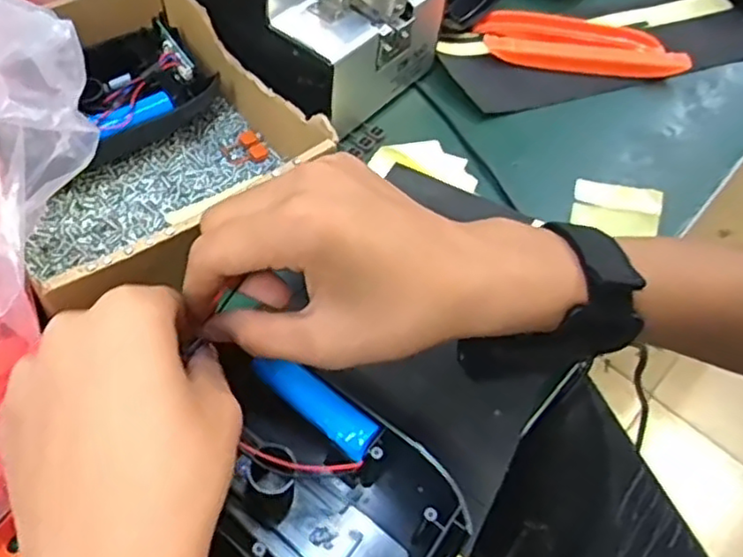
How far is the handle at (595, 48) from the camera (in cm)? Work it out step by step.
Edges: (473, 31), (691, 58)
Actual span ≈ 17.6 cm
Span in pixels = √((691 − 473)² + (58 − 31)²) = 220 px
Focal length ≈ 670 px
Distance from the camera = focal length × actual span ÷ span in pixels = 670 × 17.6 ÷ 220 = 53.6 cm
